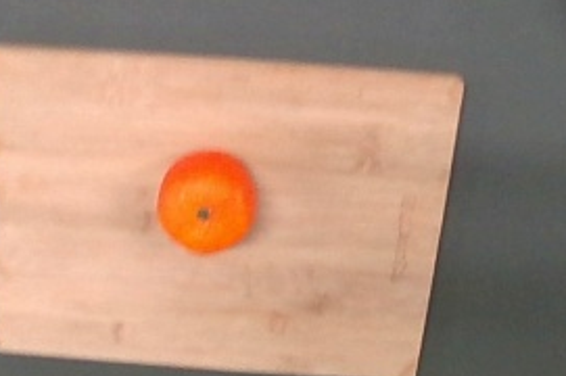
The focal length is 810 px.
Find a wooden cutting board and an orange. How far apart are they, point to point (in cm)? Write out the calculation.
Wooden cutting board: at (322, 295), depth ≈ 60.6 cm
Orange: at (205, 195), depth ≈ 52.9 cm
Difference in the image plane ≈ 11.4 cm
Depth difference = 60.6 - 52.9 = 7.7 cm
Distance = sqrt(difference in the image plane^2 + depth difference^2) = sqrt(11.4^2 + 7.7^2) = 13.8 cm
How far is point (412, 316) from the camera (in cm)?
61.0
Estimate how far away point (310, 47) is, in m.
0.558
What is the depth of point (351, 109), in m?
0.559
